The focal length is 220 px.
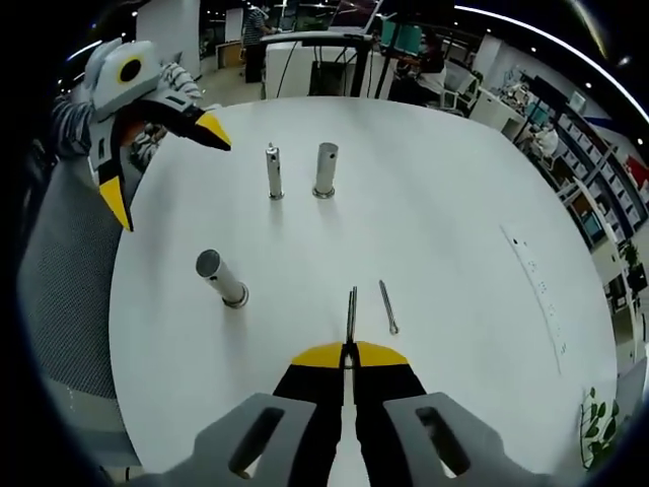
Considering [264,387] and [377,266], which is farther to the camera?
[377,266]

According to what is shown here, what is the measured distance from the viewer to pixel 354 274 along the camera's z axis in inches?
8.06

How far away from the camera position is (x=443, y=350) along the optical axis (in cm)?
17.4

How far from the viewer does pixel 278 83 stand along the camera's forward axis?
4.625 feet

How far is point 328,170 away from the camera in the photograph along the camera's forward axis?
21.7cm

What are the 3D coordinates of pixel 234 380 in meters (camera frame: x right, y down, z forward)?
(-0.084, 0.109, 0.137)

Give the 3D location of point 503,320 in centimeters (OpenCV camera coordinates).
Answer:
(20.6, 8.9, 19.7)

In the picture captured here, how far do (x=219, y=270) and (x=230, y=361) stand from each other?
84 mm

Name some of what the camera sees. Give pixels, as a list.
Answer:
- cotter pin (352, 309)

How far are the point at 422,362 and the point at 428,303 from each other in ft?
0.20

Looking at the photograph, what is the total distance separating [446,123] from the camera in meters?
0.48

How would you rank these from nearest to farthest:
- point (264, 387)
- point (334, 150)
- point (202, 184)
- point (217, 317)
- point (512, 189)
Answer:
point (264, 387)
point (217, 317)
point (334, 150)
point (202, 184)
point (512, 189)

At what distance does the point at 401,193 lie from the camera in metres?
0.28

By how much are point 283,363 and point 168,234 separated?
193 mm

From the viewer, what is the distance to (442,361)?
16.8 cm

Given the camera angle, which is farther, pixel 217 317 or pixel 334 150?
pixel 334 150

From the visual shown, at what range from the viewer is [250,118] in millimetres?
345

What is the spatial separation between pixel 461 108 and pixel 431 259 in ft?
11.83
